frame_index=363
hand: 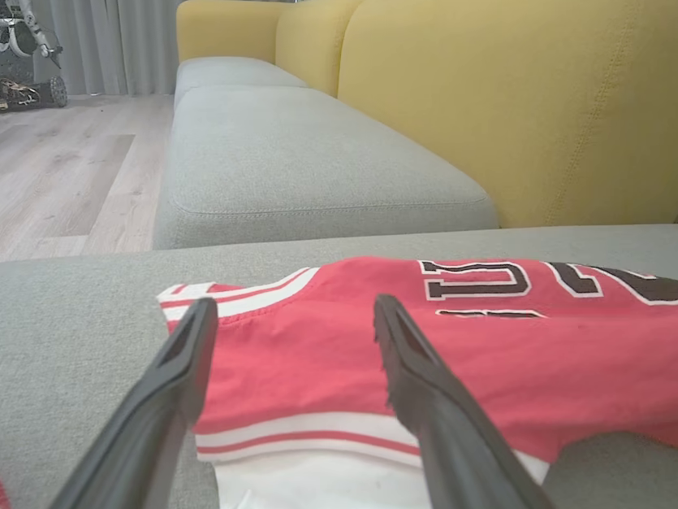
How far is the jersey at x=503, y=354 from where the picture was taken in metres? around 0.19 meters
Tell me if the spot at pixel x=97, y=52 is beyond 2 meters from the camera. yep
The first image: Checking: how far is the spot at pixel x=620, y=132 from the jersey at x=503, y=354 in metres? around 0.59 meters
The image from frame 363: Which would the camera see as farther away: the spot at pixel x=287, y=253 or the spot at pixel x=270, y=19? the spot at pixel x=270, y=19
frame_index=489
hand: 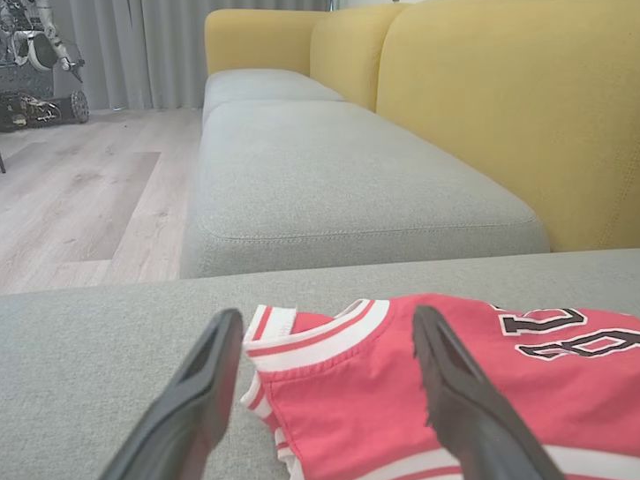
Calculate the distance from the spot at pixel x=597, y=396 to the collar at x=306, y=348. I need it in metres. around 0.14 meters
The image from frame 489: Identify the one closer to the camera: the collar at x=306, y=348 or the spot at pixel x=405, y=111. the collar at x=306, y=348
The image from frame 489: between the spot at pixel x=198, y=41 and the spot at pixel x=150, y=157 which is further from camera the spot at pixel x=198, y=41
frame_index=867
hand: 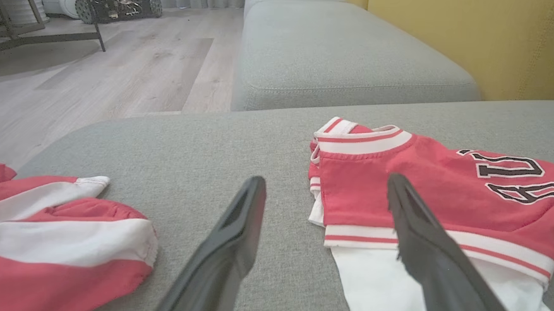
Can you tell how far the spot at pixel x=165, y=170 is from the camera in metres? around 0.33 meters
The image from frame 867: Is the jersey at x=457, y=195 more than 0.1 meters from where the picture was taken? yep
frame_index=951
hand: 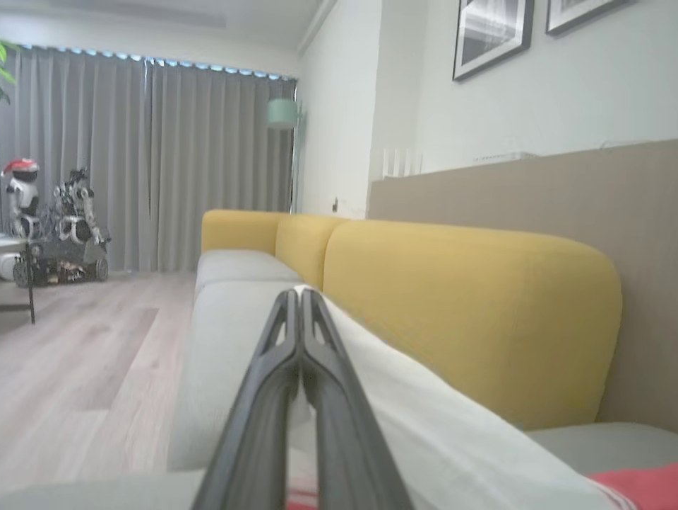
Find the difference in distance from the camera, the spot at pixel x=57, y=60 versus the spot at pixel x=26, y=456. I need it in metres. around 2.10 meters
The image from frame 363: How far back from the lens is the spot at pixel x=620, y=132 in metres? around 0.62 meters
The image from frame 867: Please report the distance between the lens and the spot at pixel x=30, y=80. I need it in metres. around 1.67 meters
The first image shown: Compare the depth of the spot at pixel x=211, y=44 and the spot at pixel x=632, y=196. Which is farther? the spot at pixel x=211, y=44
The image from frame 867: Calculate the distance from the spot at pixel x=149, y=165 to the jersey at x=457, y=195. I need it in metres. around 0.29 meters
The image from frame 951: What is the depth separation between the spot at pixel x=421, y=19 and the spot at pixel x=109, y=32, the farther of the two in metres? around 0.99 meters
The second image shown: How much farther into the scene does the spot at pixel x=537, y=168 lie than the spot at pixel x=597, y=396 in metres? around 0.58 meters
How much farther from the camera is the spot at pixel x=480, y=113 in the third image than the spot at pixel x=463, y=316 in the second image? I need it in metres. 0.15 meters
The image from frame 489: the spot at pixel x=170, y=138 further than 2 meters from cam yep
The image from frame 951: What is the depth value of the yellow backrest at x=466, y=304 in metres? around 0.79 meters
